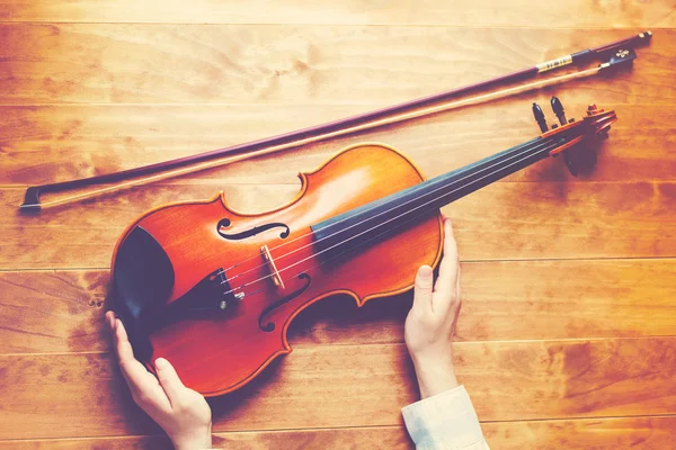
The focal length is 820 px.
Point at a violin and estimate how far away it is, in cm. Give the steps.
Position in the image: (298, 251)
Edge pixels: (125, 325), (615, 116)
Size in pixels = √((615 - 125)² + (325 - 116)²) = 533 px
Actual size ≈ 56.4 cm
Distance = focal length × actual size / size in pixels = 820 × 56.4 / 533 = 86.8 cm
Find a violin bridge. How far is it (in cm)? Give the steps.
Position in the image: (272, 267)
Edge pixels: (263, 246), (282, 288)
Size in pixels = √((282 - 263)² + (288 - 246)²) = 46 px
Actual size ≈ 4.8 cm
Distance = focal length × actual size / size in pixels = 820 × 4.8 / 46 = 85.6 cm
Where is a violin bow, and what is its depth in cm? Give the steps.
Position in the image: (339, 126)
Edge pixels: (19, 207), (650, 36)
Size in pixels = √((650 - 19)² + (207 - 36)²) = 654 px
Actual size ≈ 76.6 cm
Distance = focal length × actual size / size in pixels = 820 × 76.6 / 654 = 96.0 cm
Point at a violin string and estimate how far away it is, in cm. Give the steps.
Position in the image: (359, 223)
Edge pixels: (218, 272), (546, 142)
Size in pixels = √((546 - 218)² + (272 - 142)²) = 353 px
Actual size ≈ 39.2 cm
Distance = focal length × actual size / size in pixels = 820 × 39.2 / 353 = 91.1 cm
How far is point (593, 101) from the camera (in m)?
1.01
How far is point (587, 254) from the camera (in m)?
1.00
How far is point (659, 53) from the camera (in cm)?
102.2
